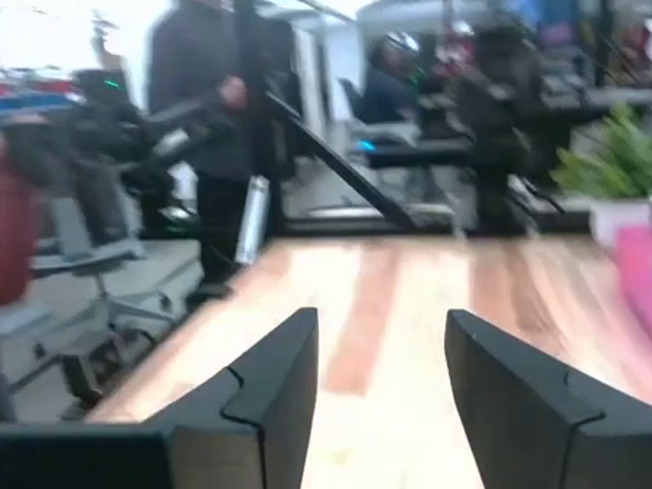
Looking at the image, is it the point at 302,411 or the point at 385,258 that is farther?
the point at 385,258

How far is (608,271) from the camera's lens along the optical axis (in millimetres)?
511

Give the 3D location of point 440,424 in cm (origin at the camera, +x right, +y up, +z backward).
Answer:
(8.1, -12.8, -32.9)

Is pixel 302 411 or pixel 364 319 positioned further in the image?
pixel 364 319

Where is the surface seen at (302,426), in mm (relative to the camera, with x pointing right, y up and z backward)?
(-4, -33, -85)

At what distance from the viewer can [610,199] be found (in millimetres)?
621

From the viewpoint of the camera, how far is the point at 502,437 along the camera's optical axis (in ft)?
0.250

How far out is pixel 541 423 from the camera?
2.54 inches

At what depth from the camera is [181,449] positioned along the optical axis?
1.44 inches

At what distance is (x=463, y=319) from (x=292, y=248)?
0.572 meters

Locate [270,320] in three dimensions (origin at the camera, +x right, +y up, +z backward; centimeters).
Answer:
(-5.7, -7.8, -48.1)

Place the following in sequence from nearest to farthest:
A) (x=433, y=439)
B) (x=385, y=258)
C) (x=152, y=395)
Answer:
(x=433, y=439) → (x=152, y=395) → (x=385, y=258)

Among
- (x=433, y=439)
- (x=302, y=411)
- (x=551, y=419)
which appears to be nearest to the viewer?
(x=551, y=419)

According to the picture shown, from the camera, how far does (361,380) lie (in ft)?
1.260

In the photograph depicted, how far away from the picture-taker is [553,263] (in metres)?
0.542

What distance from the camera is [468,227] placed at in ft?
2.233

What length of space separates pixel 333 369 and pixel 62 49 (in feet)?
9.493

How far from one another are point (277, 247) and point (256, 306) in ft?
0.585

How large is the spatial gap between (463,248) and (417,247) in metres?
0.060

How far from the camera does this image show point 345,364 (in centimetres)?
40.6

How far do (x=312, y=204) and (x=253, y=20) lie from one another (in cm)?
29.7

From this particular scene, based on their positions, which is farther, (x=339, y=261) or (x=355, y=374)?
(x=339, y=261)
